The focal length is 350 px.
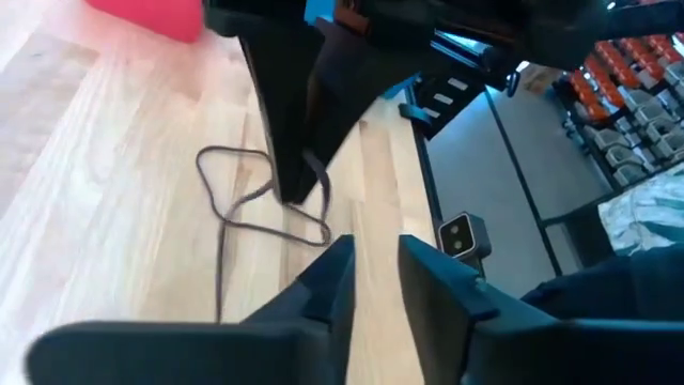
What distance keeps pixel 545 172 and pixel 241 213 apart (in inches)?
107.41

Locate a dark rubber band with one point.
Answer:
[326,186]

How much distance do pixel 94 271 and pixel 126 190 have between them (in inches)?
2.59

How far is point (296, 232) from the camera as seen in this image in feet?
1.05

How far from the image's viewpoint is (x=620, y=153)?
280.0 cm

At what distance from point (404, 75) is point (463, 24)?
31mm

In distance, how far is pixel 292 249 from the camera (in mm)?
307

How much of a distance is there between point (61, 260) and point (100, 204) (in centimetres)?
4.6

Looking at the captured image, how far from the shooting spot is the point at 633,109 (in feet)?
9.34

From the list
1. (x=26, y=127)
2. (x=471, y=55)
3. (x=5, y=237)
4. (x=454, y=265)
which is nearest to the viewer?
(x=454, y=265)

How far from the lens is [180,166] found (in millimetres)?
299

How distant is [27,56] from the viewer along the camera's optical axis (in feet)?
0.94

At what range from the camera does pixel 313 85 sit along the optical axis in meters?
0.13

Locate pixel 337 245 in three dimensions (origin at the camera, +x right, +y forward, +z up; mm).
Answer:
(-2, 98, -14)

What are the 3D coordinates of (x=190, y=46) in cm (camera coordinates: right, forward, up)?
(-17.1, 38.0, 16.5)

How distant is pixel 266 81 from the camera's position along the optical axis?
4.11 inches

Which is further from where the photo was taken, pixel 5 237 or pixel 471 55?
pixel 471 55
